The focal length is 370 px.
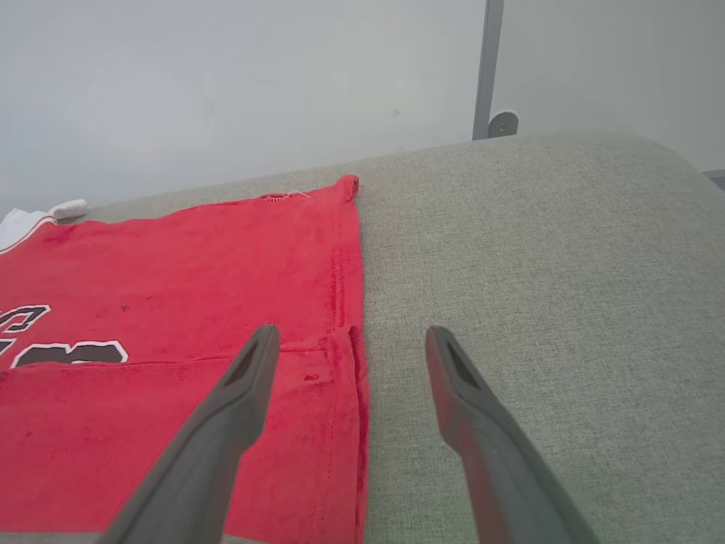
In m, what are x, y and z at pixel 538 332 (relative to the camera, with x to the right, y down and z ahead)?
(0.097, 0.033, 0.209)

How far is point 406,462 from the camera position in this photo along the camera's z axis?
0.173 metres

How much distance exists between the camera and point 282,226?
288mm

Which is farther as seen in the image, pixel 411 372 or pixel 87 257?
pixel 87 257

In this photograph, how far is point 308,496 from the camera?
16.5 cm

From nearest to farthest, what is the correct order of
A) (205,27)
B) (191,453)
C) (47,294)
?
(191,453) < (47,294) < (205,27)

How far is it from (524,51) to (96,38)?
483 millimetres

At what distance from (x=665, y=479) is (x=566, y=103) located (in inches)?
19.02

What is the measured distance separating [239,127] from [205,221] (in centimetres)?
21.6

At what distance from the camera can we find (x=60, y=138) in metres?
0.446

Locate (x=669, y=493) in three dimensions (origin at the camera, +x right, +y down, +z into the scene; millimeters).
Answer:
(130, 94, 156)

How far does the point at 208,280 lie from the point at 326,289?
0.287ft

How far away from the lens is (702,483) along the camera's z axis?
0.514 ft

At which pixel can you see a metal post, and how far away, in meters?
[488, 69], 0.448 meters

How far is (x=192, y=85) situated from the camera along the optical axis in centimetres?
42.1

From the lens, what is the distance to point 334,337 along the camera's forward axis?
21.1 centimetres

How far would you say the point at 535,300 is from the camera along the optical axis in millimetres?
222

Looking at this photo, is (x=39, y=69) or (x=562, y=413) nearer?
(x=562, y=413)
